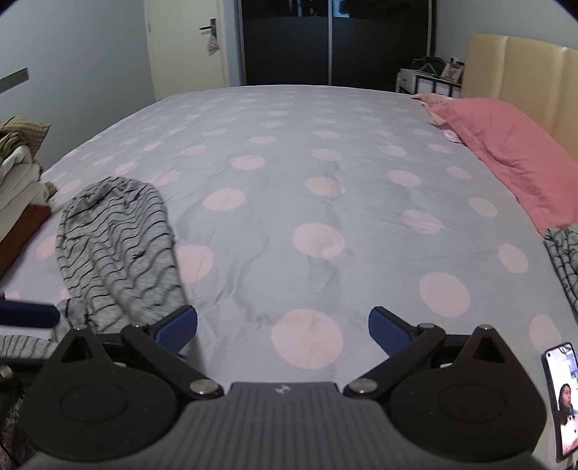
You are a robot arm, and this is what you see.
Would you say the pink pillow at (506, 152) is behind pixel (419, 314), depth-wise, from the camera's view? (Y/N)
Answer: Y
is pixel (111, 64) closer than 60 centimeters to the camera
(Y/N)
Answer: N
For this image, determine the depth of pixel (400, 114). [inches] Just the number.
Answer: 35.7
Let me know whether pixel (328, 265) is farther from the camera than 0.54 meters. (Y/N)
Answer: N
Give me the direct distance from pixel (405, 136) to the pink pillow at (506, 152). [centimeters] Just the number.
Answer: 31.4
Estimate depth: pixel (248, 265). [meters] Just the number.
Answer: 0.341
